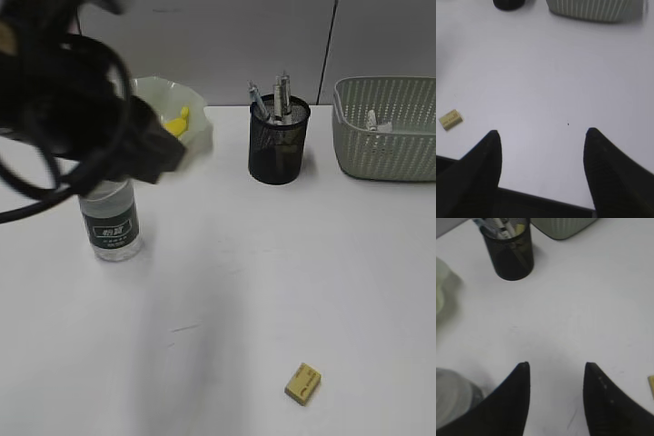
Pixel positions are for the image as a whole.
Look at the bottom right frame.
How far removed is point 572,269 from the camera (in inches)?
16.39

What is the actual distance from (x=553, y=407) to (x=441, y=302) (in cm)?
23.7

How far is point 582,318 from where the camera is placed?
37.3cm

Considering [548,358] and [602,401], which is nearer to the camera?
[602,401]

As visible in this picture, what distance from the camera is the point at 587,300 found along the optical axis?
38.8 cm

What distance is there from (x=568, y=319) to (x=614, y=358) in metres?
0.096

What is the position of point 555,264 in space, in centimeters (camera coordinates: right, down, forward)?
(2.0, -11.9, 42.3)

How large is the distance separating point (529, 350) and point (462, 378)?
0.447 ft

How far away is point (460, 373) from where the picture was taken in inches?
13.58

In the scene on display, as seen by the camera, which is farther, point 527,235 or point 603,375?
point 527,235

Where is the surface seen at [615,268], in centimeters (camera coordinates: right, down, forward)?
(13.2, -10.9, 41.3)

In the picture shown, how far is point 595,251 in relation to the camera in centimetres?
43.2

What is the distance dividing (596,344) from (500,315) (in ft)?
0.551

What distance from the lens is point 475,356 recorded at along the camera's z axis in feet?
1.165

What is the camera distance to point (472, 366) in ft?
1.144

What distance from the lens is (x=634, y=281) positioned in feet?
1.311
